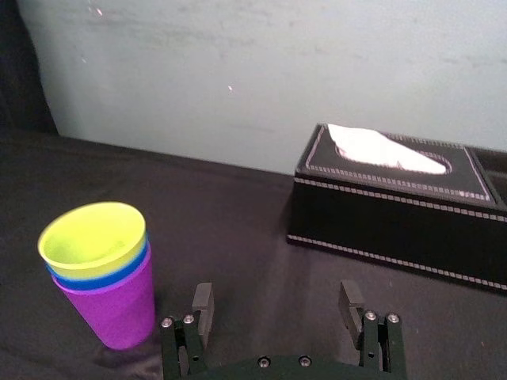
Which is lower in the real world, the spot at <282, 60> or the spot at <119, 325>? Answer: spot at <119, 325>
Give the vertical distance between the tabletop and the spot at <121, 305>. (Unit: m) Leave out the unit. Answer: 0.061
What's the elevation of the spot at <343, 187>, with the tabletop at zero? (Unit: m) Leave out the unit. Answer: 0.087
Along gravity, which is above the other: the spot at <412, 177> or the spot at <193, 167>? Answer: spot at <412, 177>
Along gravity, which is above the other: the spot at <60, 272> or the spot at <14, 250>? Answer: spot at <60, 272>
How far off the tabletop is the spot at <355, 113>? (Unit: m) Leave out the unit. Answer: 0.020
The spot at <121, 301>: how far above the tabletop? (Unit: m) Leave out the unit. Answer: 0.065
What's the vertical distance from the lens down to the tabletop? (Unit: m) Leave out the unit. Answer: 0.242
